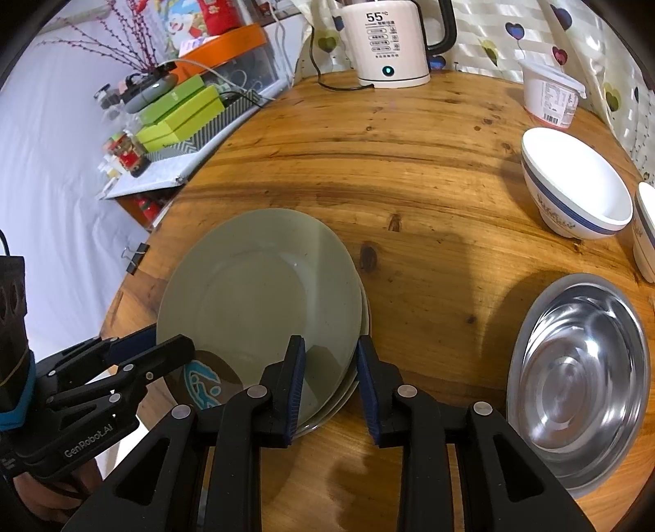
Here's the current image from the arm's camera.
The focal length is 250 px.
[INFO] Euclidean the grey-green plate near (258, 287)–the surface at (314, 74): 65.3 cm
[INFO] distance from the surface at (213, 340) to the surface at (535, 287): 22.8 cm
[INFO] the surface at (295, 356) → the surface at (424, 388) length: 8.3 cm
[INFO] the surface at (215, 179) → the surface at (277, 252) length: 23.8 cm
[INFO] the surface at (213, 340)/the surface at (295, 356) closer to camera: the surface at (295, 356)
